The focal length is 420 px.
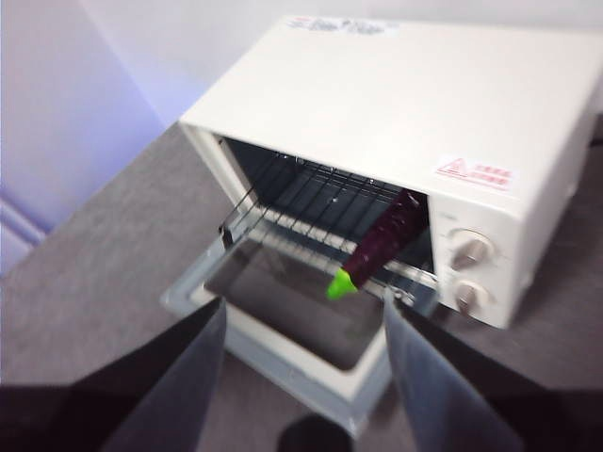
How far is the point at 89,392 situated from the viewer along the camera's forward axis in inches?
2.42

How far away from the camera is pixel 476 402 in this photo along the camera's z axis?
0.079m

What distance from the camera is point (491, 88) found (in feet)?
1.140

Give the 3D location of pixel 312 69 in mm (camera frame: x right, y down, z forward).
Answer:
(3, -161, 441)

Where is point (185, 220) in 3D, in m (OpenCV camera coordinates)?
(-0.192, -0.006, 0.659)

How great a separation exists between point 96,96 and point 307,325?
44.85 inches

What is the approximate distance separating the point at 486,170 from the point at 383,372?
217 mm

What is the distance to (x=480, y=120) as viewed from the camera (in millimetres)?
330

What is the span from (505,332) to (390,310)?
36.2 centimetres

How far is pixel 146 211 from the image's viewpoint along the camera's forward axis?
2.282ft

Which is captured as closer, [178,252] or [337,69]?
[337,69]

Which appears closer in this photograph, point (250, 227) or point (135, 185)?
point (250, 227)

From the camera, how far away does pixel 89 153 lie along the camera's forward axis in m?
1.347

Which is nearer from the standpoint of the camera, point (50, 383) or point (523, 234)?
point (523, 234)

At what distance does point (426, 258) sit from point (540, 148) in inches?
6.89

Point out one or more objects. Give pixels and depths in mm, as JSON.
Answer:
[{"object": "eggplant", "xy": [385, 238], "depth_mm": 408}, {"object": "open door", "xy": [284, 325], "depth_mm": 504}]

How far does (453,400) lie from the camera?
0.087 m

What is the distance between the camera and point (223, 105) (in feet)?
1.463
